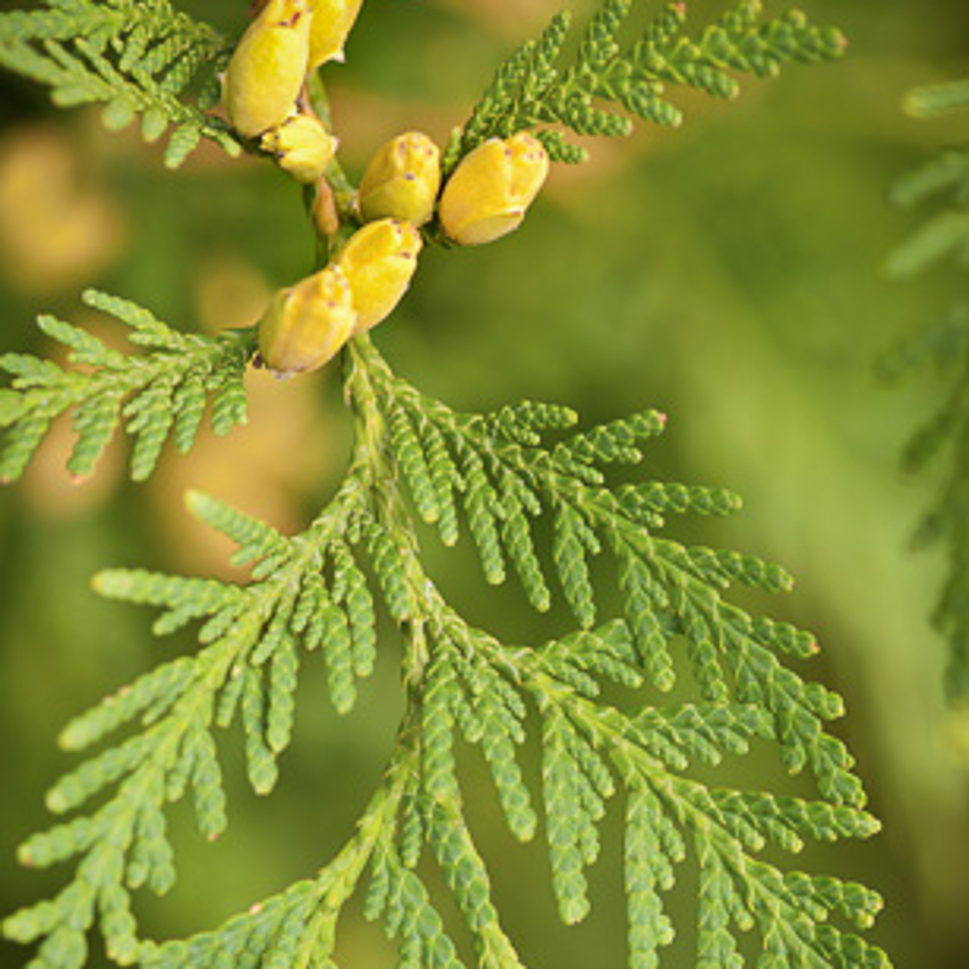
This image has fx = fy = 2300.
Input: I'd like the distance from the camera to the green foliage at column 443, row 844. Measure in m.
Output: about 0.158 m
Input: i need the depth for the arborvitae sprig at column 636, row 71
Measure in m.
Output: about 0.155 m
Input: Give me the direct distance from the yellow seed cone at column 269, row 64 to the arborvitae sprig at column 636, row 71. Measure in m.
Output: about 0.025 m
